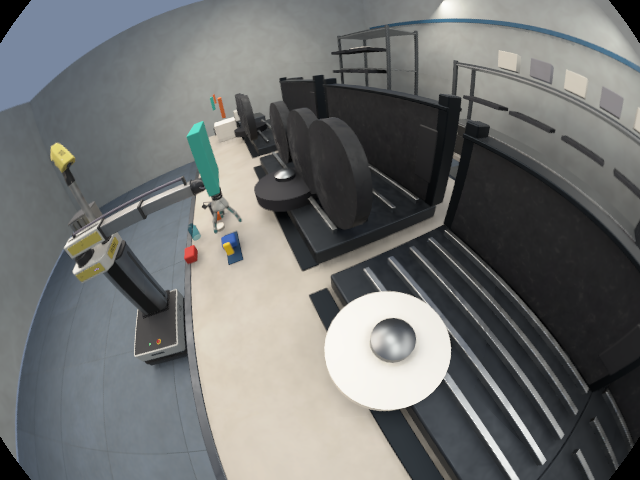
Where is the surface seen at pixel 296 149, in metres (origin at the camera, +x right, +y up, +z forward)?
(-0.115, 0.442, 1.043)

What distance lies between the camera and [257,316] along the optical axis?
81.1cm

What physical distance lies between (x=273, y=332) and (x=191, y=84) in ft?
18.433

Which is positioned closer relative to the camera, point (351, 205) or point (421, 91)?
point (351, 205)

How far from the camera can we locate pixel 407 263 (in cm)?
82.7

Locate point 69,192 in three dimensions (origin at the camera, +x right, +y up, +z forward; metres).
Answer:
(-6.947, 1.317, 3.366)

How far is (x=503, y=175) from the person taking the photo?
0.574 meters

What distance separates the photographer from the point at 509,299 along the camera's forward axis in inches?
24.43

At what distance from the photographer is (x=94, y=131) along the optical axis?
10.024ft

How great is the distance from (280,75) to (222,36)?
1.788 metres

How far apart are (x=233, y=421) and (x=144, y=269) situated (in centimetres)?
142.3

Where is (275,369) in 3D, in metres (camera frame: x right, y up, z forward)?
(-0.147, -0.428, 0.655)

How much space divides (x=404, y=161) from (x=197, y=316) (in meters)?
1.269

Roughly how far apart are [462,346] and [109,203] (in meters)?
7.222

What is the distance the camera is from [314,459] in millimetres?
428

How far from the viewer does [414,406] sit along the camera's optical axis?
18.06 inches

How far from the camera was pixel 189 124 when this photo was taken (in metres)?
4.302

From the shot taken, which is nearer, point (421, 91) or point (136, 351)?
point (136, 351)

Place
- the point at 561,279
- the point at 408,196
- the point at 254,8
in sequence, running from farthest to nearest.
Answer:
the point at 254,8, the point at 408,196, the point at 561,279

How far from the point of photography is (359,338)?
55.5 centimetres

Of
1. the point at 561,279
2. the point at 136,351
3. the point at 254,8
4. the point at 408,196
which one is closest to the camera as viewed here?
the point at 561,279

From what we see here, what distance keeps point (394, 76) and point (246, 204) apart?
5.365 m
